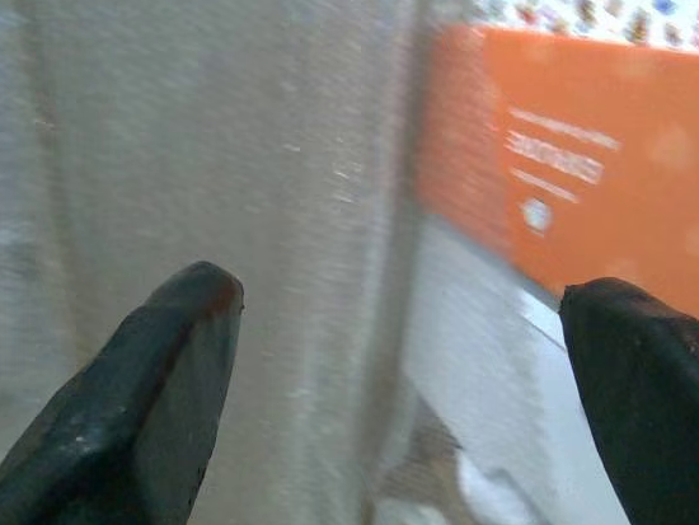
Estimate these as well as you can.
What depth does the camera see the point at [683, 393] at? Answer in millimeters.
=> Approx. 63 millimeters.
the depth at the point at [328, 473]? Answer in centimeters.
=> Approx. 47.2 centimeters.
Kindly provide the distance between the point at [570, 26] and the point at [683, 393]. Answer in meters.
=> Approx. 0.252 meters.
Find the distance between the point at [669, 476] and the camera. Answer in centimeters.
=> Approx. 6.6 centimeters.
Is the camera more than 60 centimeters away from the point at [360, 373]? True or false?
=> False.
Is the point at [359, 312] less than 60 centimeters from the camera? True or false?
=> True.
